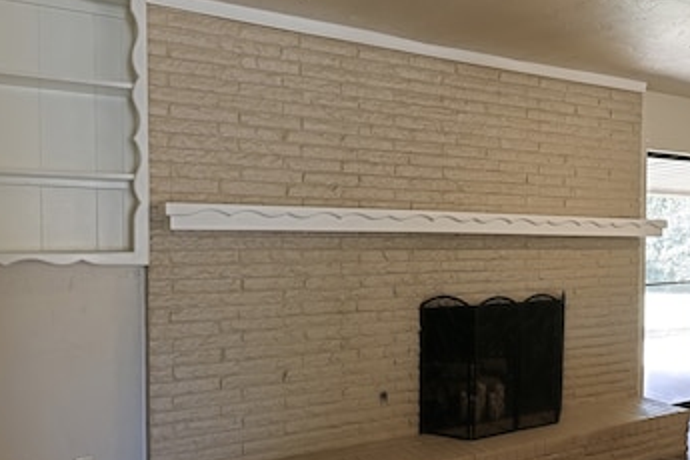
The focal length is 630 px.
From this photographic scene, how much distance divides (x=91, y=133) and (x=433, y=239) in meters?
1.76

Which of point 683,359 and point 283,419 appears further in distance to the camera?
point 683,359

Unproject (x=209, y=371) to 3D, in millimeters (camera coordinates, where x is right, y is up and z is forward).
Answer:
(-615, -666, 3087)

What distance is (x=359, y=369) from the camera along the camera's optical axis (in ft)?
11.1

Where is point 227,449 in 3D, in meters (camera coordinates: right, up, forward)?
(-0.54, -1.05, 3.11)

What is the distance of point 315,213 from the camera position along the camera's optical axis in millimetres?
3160

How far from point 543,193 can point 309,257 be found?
1638 millimetres

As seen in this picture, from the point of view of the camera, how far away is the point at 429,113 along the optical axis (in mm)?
3601

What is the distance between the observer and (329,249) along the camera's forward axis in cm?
334

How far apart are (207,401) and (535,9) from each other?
2392 millimetres

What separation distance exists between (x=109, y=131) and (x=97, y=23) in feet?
1.50

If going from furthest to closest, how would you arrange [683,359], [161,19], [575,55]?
[683,359] → [575,55] → [161,19]

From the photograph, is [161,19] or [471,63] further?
[471,63]

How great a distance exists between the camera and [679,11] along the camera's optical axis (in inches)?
108

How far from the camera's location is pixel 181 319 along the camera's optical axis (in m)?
3.05

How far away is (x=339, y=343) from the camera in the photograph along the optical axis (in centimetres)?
334

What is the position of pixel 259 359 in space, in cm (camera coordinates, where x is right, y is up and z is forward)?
(-40, -63, 317)

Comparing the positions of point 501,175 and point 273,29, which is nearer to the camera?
point 273,29

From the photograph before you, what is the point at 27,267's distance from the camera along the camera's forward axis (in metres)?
2.88

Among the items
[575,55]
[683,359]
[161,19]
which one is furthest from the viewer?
[683,359]

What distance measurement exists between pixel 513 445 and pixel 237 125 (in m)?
2.17

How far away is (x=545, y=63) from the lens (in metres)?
3.84

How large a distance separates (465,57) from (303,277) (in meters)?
1.60
